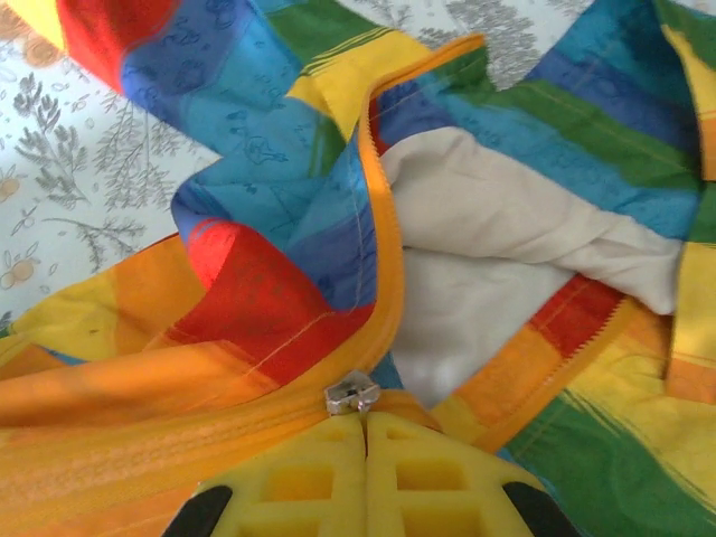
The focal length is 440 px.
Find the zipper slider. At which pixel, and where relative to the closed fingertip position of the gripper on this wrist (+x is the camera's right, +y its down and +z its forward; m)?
(352,392), offset (-0.003, -0.008, 0.005)

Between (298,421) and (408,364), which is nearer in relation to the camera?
(298,421)

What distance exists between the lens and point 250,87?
0.28 meters

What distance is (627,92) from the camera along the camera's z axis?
0.846 ft

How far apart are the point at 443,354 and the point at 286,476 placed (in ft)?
0.55

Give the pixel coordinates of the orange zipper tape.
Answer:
(386, 257)

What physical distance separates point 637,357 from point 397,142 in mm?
163

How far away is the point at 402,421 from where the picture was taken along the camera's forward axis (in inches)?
3.29

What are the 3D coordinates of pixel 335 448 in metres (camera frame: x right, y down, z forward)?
(-0.004, 0.031, 0.074)

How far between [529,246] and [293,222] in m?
0.12

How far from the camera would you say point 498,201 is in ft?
0.74

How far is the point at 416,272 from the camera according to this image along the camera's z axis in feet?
0.75

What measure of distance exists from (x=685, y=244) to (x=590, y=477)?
126mm

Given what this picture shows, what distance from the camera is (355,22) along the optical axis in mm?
279

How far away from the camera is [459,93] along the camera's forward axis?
0.26 meters

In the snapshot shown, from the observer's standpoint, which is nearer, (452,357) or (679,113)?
(452,357)

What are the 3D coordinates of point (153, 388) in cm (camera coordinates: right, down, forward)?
(-6.8, 3.9, 14.1)

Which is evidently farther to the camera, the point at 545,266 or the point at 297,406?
the point at 545,266

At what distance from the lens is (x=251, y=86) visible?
27.7 centimetres
